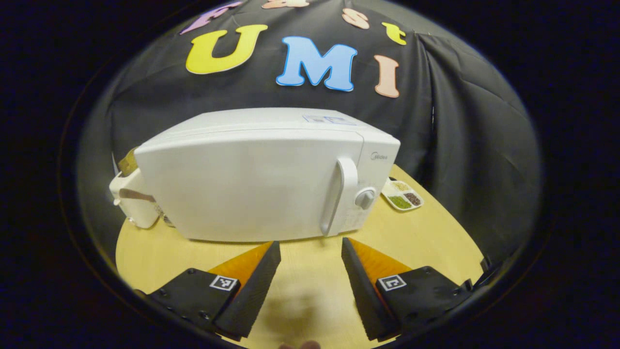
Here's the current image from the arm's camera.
Query: Give the depth of the spot at pixel (226, 187) relative to the camera. Measure in inches.
Result: 7.9 inches
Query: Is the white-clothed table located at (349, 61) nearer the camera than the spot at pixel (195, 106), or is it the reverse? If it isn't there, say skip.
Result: skip
